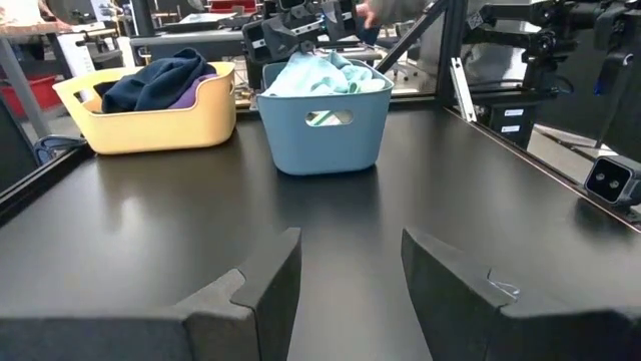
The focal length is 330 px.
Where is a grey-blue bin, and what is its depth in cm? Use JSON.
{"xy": [333, 148], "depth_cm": 43.5}
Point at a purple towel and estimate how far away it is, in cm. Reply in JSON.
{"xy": [185, 100], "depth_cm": 52.8}
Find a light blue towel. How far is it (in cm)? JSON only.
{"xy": [312, 76], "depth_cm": 46.1}
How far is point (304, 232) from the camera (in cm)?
35.4
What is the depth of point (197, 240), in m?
0.348
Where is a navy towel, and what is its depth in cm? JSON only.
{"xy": [147, 90], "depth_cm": 50.7}
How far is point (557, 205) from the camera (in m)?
0.380
